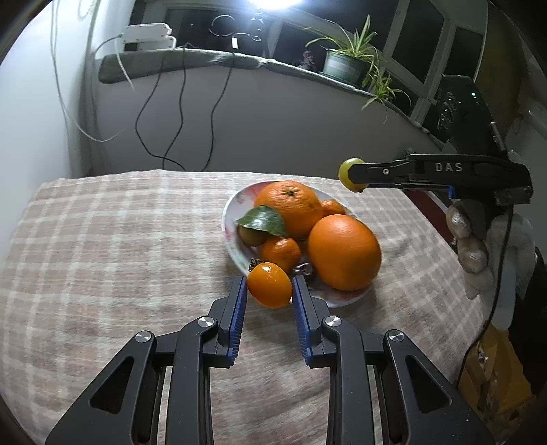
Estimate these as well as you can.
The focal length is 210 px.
In terms of depth, which comes first from the camera: point (121, 302) or point (223, 53)?
Answer: point (121, 302)
In terms of depth, which comes first from the camera: point (254, 153) or point (222, 200)?
Answer: point (222, 200)
In terms of depth, which comes first from the camera: point (313, 50) or point (389, 132)?
Answer: point (389, 132)
Are the camera and point (436, 282) separated by more than 40 cm?
Answer: no
Point (389, 132) is how far from point (222, 200) in cm?
Answer: 77.5
Give me the direct distance from point (254, 153) to point (121, 302). In cm, please.
Answer: 56.0
For the log: distance between point (436, 282) and point (313, 50) in cm?
Answer: 134.6
